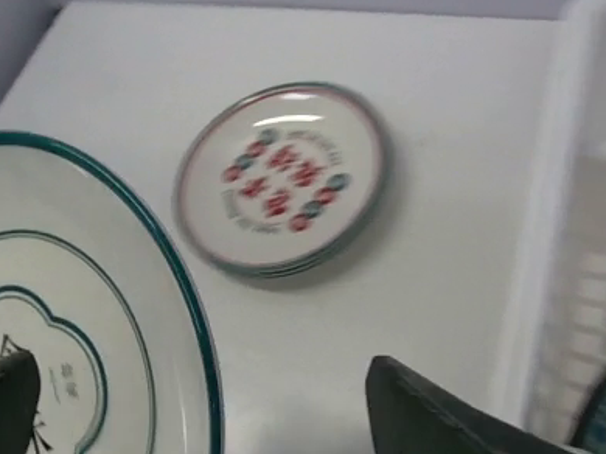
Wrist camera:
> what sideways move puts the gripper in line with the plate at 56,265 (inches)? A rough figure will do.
left 2 inches
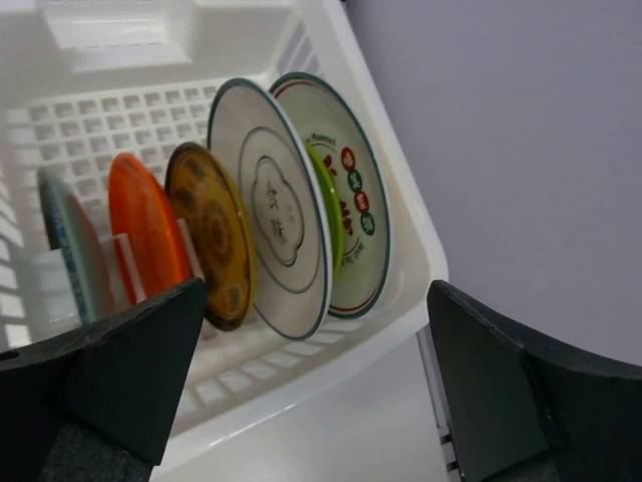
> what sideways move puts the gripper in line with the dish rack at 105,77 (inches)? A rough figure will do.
left 8 inches
